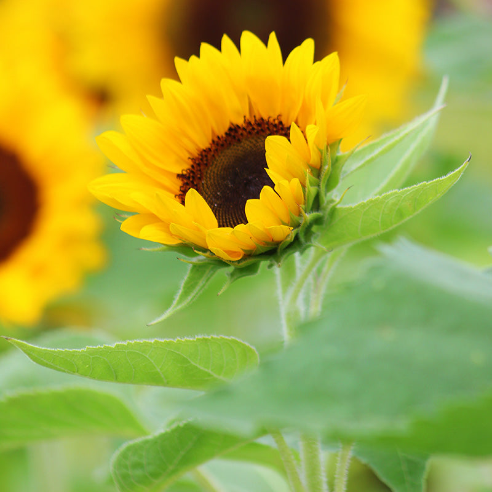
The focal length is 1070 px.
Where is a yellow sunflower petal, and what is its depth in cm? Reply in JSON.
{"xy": [261, 75], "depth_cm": 46.1}
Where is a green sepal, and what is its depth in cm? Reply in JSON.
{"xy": [325, 174], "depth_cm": 43.2}
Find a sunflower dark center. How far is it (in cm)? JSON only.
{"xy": [232, 170], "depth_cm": 50.0}
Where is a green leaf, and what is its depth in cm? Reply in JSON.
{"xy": [152, 360], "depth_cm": 40.3}
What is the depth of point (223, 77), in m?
0.46
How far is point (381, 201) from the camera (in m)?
0.41
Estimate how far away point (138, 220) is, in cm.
44.6
